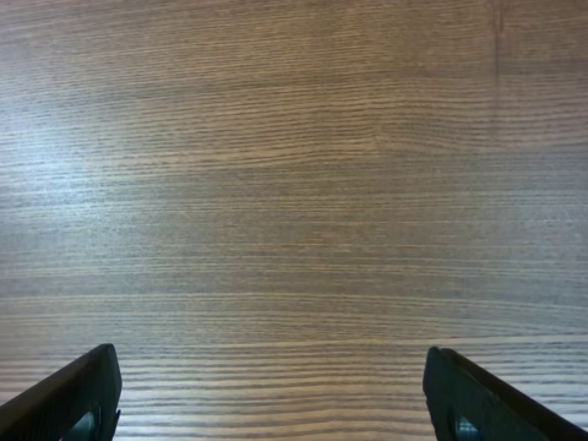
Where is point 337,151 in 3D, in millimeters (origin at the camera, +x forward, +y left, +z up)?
(259, -28, 45)

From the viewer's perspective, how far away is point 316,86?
0.258 metres

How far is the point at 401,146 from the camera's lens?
0.257m

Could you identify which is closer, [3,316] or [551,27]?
[551,27]

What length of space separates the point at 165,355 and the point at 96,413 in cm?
20.5

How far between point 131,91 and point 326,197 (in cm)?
15.0

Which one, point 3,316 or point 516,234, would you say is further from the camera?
point 3,316

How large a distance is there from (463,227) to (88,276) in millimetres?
255

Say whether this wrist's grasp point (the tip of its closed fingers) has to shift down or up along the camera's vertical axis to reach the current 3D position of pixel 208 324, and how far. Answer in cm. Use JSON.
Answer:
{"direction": "down", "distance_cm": 3.6}

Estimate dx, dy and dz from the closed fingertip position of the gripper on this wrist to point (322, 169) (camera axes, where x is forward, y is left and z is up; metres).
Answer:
(0.165, -0.022, 0.068)

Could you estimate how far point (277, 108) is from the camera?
0.260m

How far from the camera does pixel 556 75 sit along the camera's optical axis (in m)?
0.249

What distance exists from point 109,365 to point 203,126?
201mm

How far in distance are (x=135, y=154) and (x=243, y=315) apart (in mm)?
132

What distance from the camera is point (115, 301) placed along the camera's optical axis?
273 mm

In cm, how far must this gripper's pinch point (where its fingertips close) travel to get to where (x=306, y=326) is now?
17.5

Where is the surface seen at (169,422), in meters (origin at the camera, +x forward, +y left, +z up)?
(0.274, 0.087, -0.141)

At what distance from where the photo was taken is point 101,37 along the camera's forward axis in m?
0.265

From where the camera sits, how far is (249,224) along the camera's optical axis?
0.265 metres

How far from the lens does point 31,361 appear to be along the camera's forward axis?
278 millimetres

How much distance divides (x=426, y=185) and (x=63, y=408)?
23.3 cm

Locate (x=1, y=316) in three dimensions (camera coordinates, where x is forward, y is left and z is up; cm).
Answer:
(27.8, 21.2, -7.0)

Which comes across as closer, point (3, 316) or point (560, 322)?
point (560, 322)

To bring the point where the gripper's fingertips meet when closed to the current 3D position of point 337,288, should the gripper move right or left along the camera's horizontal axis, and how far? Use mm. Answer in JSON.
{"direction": "right", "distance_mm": 32}

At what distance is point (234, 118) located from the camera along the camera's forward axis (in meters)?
0.262
